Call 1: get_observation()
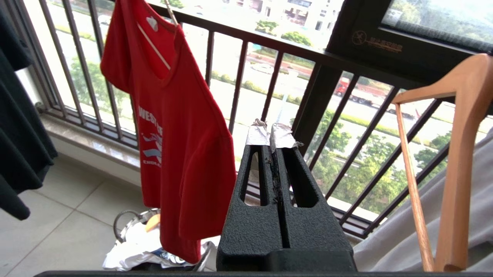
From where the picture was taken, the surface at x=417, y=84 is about 722mm away.
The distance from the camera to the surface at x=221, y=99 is 1071mm.
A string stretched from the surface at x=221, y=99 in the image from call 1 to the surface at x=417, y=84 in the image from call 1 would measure 697mm.
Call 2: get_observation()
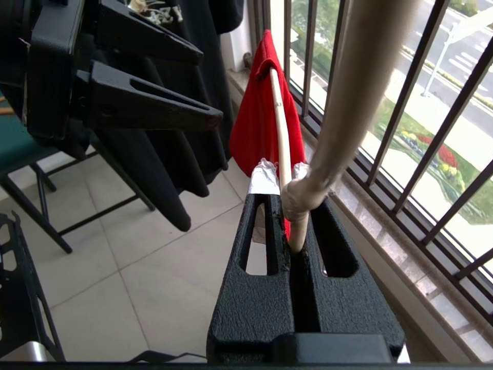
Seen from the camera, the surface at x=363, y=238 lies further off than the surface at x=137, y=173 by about 446mm.
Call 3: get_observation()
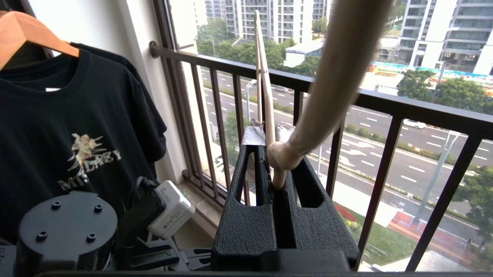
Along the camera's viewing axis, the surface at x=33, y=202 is 479mm out.
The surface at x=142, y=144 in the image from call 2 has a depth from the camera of 697mm.
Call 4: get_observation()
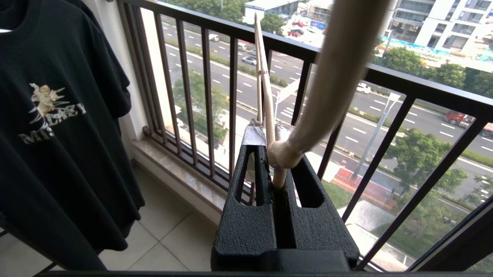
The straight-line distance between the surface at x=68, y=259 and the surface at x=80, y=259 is 34mm.
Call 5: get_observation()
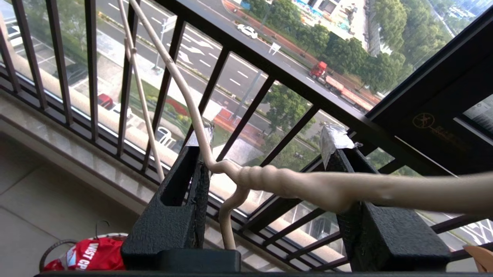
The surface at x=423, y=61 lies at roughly 513mm from the camera.
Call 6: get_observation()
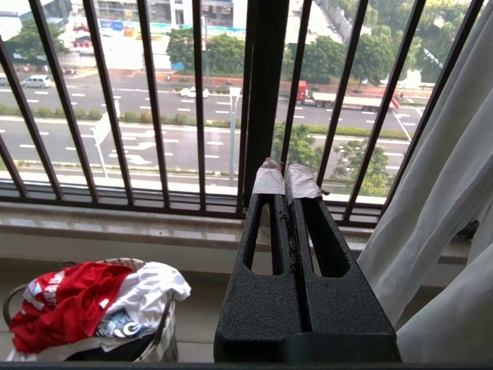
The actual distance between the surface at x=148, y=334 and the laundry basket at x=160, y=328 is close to 31mm.
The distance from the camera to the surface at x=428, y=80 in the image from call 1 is 730mm.
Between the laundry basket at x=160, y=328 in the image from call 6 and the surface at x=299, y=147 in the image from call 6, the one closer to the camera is the laundry basket at x=160, y=328 in the image from call 6.
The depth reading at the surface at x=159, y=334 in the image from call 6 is 774mm.
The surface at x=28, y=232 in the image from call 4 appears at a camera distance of 520mm.
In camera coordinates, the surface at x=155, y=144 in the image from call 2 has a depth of 763mm.
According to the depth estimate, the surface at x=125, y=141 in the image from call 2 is 652mm from the camera.
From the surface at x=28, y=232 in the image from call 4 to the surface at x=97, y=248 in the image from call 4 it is 281mm.
